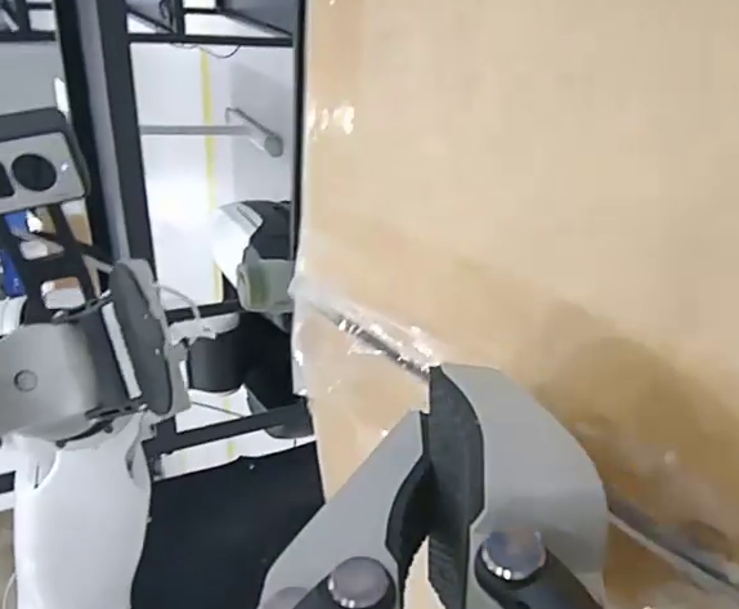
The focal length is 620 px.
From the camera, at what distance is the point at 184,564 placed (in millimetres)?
839

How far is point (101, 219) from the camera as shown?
0.900 metres

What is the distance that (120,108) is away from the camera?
62.0cm

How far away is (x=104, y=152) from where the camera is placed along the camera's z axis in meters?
0.776

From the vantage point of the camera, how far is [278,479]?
37.14 inches
